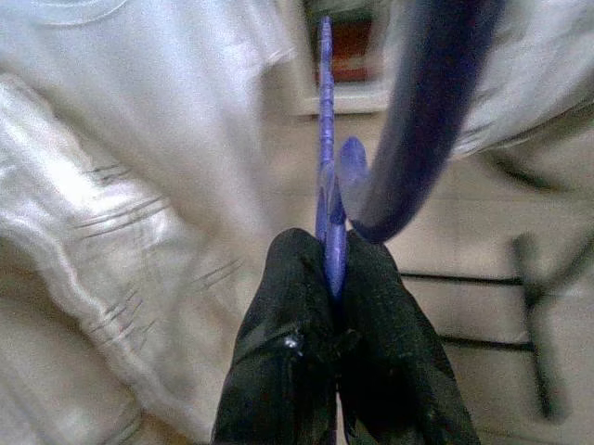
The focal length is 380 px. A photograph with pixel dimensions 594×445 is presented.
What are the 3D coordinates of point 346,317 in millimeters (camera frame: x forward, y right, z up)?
(68, 9, -18)

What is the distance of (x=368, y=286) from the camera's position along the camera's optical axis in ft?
0.224

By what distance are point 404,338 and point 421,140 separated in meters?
0.031

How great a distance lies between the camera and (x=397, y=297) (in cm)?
6.6

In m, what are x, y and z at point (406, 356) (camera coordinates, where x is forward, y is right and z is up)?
(0.057, 0.017, -0.021)

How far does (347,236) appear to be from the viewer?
0.080m

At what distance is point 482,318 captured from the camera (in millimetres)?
779

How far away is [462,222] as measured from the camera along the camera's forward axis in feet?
2.850

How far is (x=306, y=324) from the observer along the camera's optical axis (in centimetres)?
5.9

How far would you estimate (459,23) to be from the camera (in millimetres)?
54

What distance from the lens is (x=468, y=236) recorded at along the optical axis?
852 mm

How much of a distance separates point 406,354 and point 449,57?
4.4 cm

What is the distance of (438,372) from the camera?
5.7cm

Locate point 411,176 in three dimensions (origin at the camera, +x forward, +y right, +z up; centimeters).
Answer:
(5.8, 1.8, 0.7)
